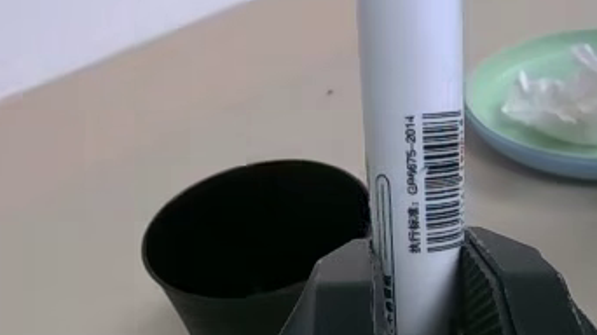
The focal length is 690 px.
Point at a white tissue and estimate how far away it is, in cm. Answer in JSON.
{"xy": [589, 107], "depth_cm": 46.2}
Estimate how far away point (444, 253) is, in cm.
9.0
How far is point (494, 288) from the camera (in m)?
0.076
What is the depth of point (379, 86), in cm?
8.9
